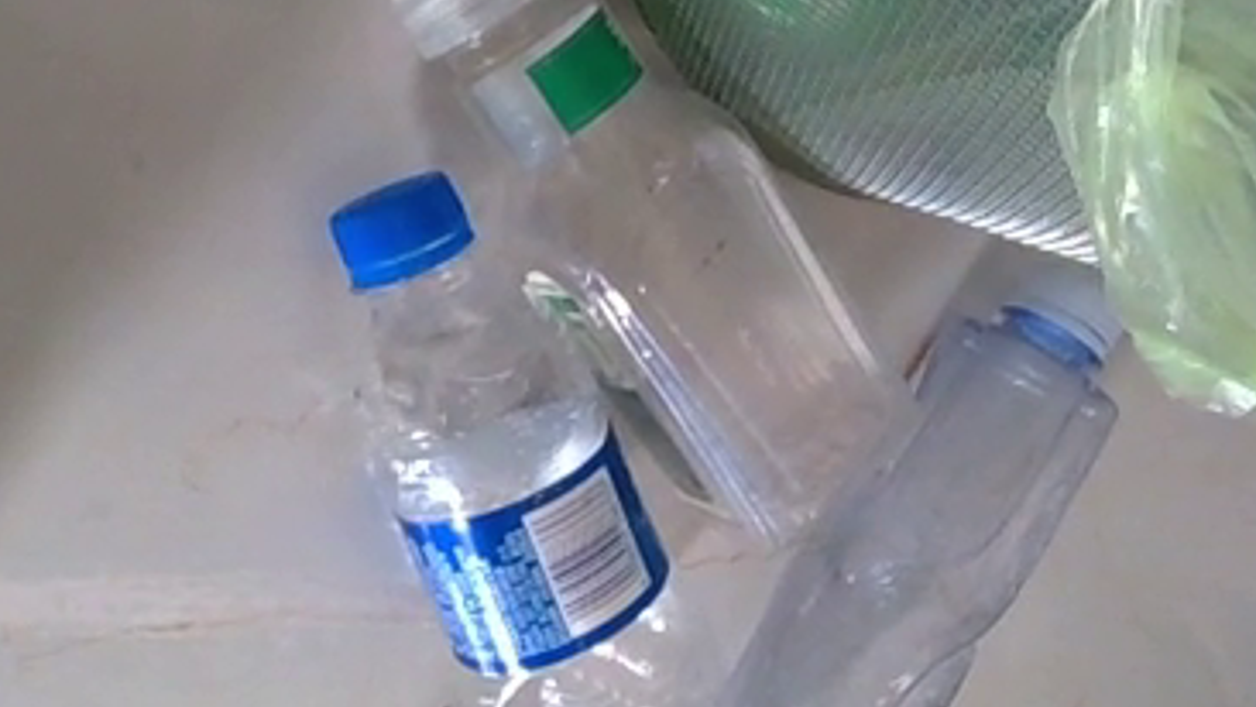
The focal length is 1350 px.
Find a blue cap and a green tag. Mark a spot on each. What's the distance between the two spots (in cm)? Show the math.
Blue cap: pixel (410, 224), depth ≈ 30.5 cm
Green tag: pixel (585, 70), depth ≈ 31.1 cm
Offset in the image plane ≈ 5.3 cm
Depth offset = 31.1 - 30.5 = 0.6 cm
Straight-line distance = sqrt(offset in the image plane^2 + depth offset^2) = sqrt(5.3^2 + 0.6^2) = 5.3 cm
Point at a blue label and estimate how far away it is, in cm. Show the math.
Location: (533, 581)
Opposite edges: (441, 610), (646, 521)
Size in pixels = sqrt((646 - 441)^2 + (610 - 521)^2) = 223 px
True size ≈ 5.2 cm
Distance from the camera = focal length * true size / size in pixels = 1350 * 5.2 / 223 = 31.5 cm
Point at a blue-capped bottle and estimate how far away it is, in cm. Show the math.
Location: (495, 454)
Opposite edges: (406, 538), (618, 448)
Size in pixels = sqrt((618 - 406)^2 + (538 - 448)^2) = 230 px
True size ≈ 5.3 cm
Distance from the camera = focal length * true size / size in pixels = 1350 * 5.3 / 230 = 31.1 cm
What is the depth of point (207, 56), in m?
0.309
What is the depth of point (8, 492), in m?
0.303
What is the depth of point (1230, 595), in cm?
50.2
